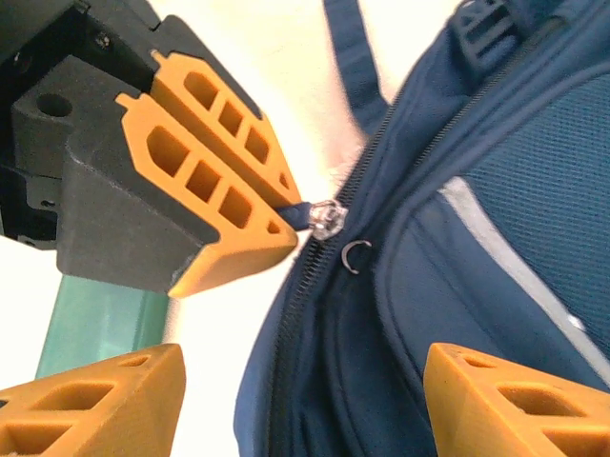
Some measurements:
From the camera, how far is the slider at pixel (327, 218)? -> The depth is 12 cm.
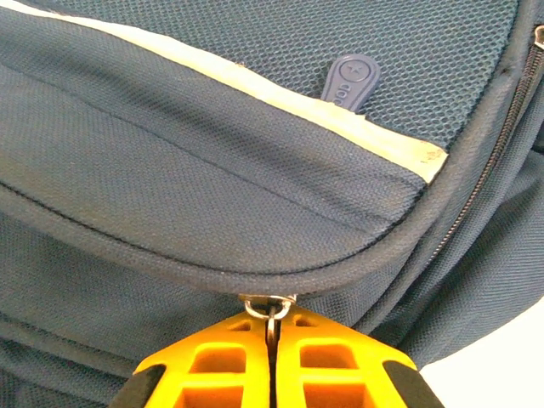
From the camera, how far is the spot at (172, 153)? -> The depth is 9 cm.
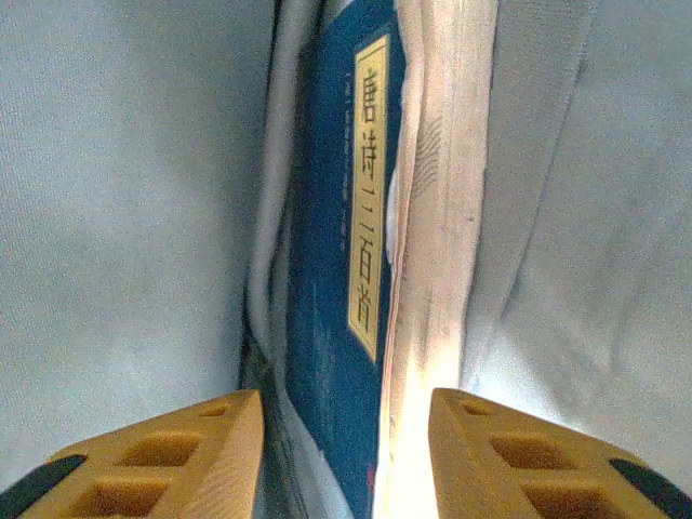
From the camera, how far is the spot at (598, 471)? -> The depth is 6 cm.
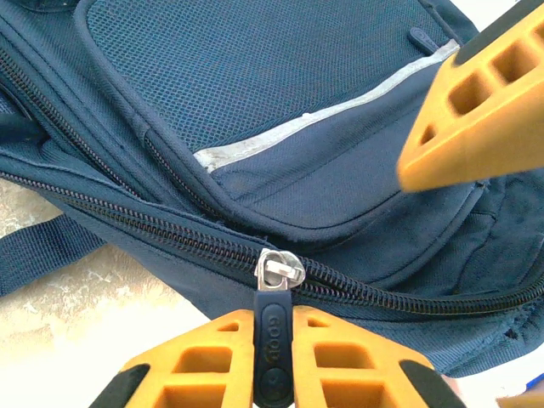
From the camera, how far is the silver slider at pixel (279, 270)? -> The depth is 9 cm.
